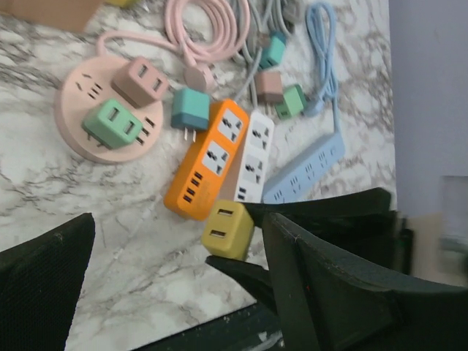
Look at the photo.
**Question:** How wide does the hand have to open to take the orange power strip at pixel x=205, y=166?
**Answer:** 5.6 cm

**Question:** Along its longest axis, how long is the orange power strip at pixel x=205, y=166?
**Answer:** 16.1 cm

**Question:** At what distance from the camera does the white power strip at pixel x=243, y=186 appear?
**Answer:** 42.2 cm

